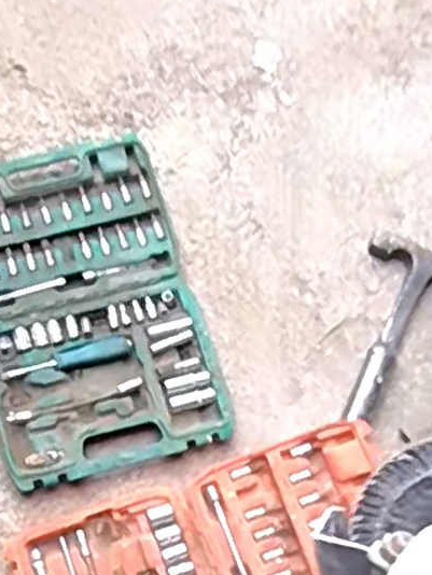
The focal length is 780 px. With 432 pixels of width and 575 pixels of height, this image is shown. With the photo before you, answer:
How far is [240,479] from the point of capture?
0.800 meters

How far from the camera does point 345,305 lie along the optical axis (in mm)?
943

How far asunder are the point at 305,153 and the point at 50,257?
35.4cm

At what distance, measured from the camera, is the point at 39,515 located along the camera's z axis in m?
0.786

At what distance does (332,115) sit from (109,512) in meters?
0.582

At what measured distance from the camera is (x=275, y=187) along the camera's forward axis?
3.271 feet

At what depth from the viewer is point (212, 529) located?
0.783m

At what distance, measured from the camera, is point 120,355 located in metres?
0.853

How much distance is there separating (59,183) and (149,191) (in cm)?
10.8

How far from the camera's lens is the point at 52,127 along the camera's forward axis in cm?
99.5

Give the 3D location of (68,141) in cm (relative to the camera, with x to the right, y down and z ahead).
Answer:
(-18.8, -18.3, 98.7)

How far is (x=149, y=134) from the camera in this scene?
39.54 inches

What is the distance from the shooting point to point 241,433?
860 millimetres

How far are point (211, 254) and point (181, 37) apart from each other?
31.9cm

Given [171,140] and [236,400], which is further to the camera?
[171,140]

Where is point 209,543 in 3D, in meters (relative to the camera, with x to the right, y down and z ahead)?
(-0.006, 0.261, 0.779)

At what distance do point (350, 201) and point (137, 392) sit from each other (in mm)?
368

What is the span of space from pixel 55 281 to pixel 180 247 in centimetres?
15.8

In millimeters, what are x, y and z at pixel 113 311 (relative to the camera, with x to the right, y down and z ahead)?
(-115, 28, 865)
